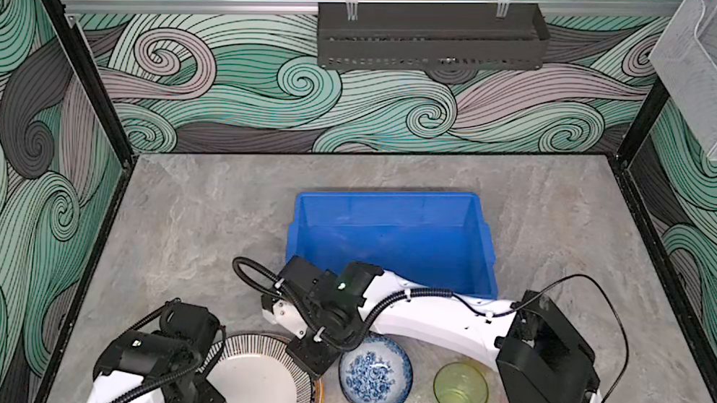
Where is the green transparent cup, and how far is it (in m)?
(461, 390), 0.872 m
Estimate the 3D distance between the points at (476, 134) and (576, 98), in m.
0.230
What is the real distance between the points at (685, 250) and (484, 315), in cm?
75.1
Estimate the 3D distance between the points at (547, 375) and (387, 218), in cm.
60.4
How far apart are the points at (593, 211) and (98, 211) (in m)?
1.087
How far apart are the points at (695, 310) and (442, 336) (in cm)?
73.7
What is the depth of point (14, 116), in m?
0.875
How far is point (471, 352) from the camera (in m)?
0.555
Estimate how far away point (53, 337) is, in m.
0.983
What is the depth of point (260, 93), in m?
1.155
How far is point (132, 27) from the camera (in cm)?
102.5
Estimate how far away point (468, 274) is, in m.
1.031
